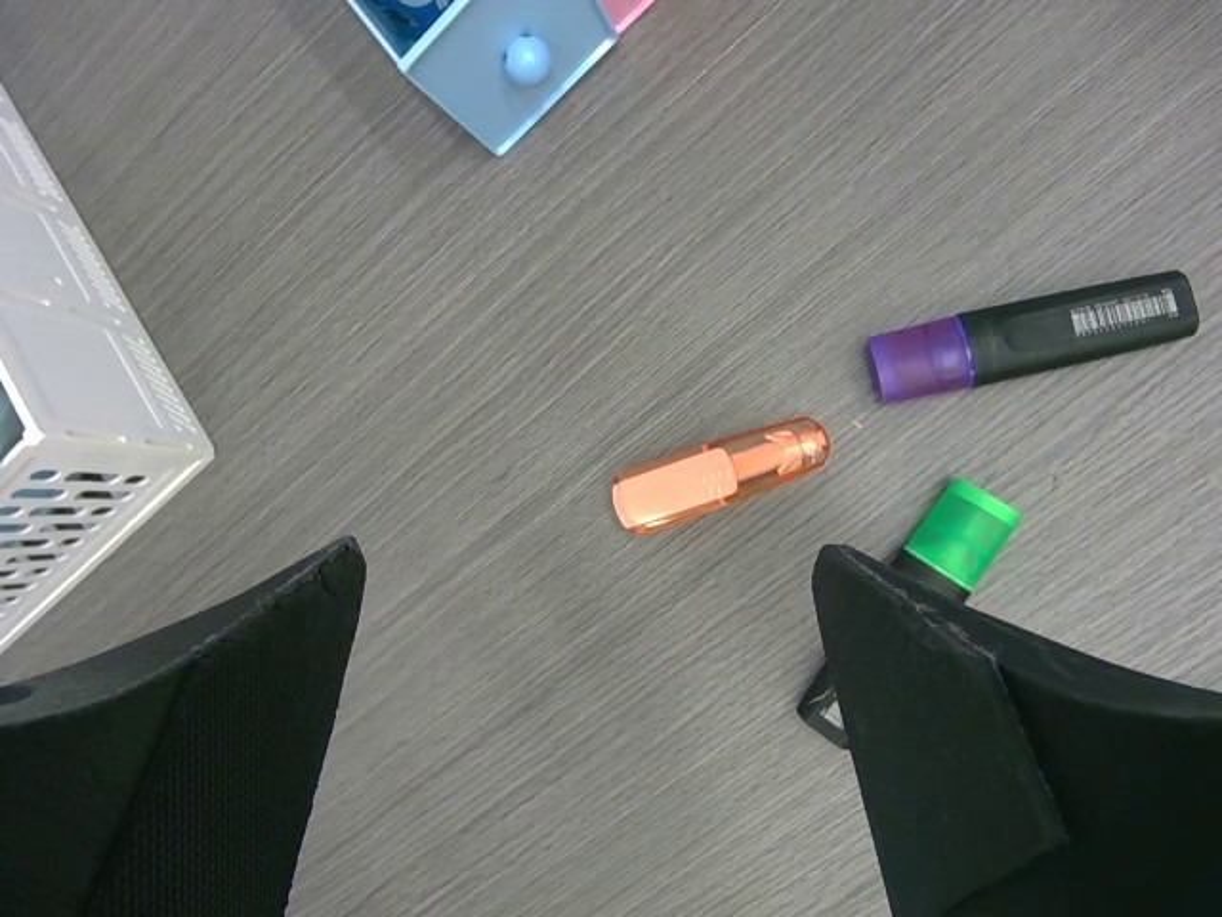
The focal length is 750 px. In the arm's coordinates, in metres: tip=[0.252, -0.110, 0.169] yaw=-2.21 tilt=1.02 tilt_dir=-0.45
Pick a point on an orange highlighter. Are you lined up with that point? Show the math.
Orange highlighter: at (659, 495)
Going straight down, the gripper lands at: (713, 552)
Offset right in the picture ≈ -0.018 m
Offset up in the picture ≈ 0.023 m
Picture right, in the arm's axes = (cos(yaw), sin(yaw)) = (cos(-2.21), sin(-2.21)) = (-0.597, -0.803)
Picture up, in the arm's axes = (-sin(yaw), cos(yaw)) = (0.803, -0.597)
Move = offset right · picture right + offset up · picture up = -0.018 · (-0.597, -0.803) + 0.023 · (0.803, -0.597) = (0.029, 0.001) m
Target = tip + move = (0.252, -0.110) + (0.029, 0.001) = (0.281, -0.109) m
Distance to move = √(0.029² + 0.001²) = 0.029 m
Lined up (within 0.02 m)? 0.029 ≥ 0.02, so no
